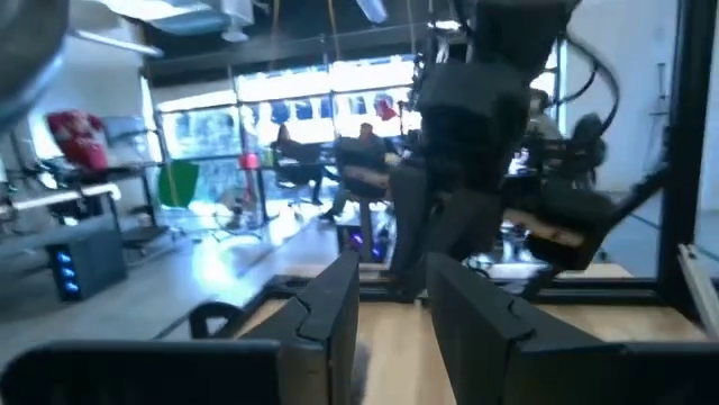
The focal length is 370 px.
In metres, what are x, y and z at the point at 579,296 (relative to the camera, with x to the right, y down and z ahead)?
(0.370, 0.154, 0.614)

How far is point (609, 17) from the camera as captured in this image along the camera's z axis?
3.323 metres

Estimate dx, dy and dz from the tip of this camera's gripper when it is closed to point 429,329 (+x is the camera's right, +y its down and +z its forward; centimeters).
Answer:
(9.9, 17.9, 47.6)

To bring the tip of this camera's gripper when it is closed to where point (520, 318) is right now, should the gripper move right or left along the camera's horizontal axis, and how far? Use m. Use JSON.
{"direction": "right", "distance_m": 0.019}

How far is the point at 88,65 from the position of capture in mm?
3916

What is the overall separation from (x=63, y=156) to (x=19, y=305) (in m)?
1.355

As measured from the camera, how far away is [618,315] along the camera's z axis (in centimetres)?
57.2

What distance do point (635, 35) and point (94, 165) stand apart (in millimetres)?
5165

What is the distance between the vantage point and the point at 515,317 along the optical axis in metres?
0.066

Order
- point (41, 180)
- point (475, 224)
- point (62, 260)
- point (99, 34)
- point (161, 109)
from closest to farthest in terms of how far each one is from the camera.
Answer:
point (475, 224)
point (62, 260)
point (41, 180)
point (99, 34)
point (161, 109)

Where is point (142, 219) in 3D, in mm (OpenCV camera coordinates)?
(-2461, 156, 4047)

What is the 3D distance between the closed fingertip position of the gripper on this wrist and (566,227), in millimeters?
140

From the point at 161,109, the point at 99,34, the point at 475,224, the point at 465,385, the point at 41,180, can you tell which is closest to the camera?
the point at 465,385

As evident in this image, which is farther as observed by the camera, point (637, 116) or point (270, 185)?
point (270, 185)

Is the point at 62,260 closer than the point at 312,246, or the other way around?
the point at 62,260

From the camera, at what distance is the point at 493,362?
6.5 centimetres

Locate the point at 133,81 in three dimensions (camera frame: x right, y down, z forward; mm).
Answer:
(-2774, -1507, 4369)

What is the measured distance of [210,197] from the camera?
438.4cm

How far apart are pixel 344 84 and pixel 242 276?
2328 mm

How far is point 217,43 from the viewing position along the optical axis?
436.4cm

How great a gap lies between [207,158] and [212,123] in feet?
1.392

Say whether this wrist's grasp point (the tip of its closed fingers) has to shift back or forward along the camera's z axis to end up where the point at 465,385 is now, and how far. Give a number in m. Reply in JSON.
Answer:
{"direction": "back", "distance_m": 0.031}

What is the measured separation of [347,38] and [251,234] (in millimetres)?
2473

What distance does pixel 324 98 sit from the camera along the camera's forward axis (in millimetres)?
4145

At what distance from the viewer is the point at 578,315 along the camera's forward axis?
58.2 cm

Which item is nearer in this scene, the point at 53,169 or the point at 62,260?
the point at 62,260

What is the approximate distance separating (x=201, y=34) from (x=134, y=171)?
6.163 feet
